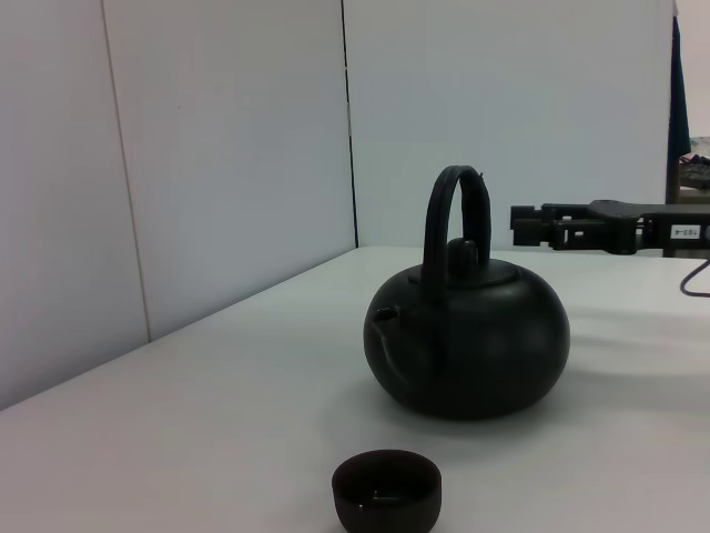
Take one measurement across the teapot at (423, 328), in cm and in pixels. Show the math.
Real size ≈ 11.7 cm
Edges: (368, 363), (520, 267)
Size in the image = sqrt((520 - 368)^2 + (363 - 267)^2) = 180 px
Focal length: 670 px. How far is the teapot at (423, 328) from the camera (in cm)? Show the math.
Depth = focal length * real size / size in the image = 670 * 11.7 / 180 = 43.5 cm
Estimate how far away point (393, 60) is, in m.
0.890
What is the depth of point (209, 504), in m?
0.361
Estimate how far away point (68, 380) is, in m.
0.561
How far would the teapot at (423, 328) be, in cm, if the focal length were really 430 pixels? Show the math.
Depth = focal length * real size / size in the image = 430 * 11.7 / 180 = 27.9 cm
